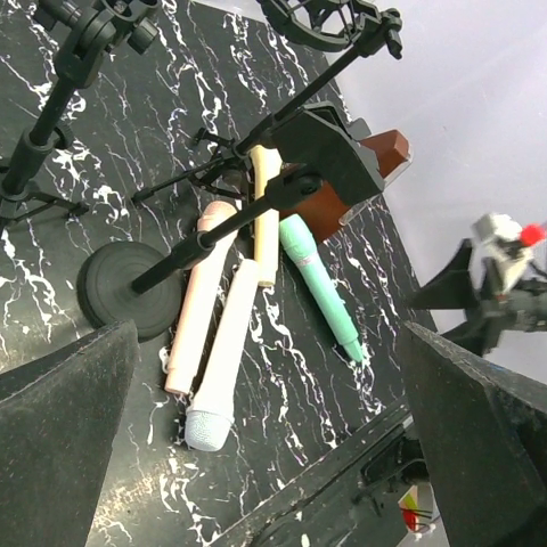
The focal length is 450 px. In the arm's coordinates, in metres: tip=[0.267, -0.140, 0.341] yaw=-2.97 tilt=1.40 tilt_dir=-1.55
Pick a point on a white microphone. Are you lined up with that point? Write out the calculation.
White microphone: at (210, 415)
Spot straight below the gripper: (17, 430)
Gap right in the image ≈ 0.159 m
Gap up in the image ≈ 0.026 m
Image right, in the arm's axes = (cos(yaw), sin(yaw)) = (cos(-2.97), sin(-2.97)) = (-0.985, -0.171)
Image up, in the arm's axes = (-sin(yaw), cos(yaw)) = (0.171, -0.985)
Move = gap right × image right + gap up × image up = 0.159 × (-0.985, -0.171) + 0.026 × (0.171, -0.985) = (-0.152, -0.053) m
New position = tip + move = (0.267, -0.140) + (-0.152, -0.053) = (0.115, -0.193) m
Distance to move = √((-0.152)² + (-0.053)²) = 0.161 m
Lined up (within 0.02 m)? 0.161 ≥ 0.02, so no
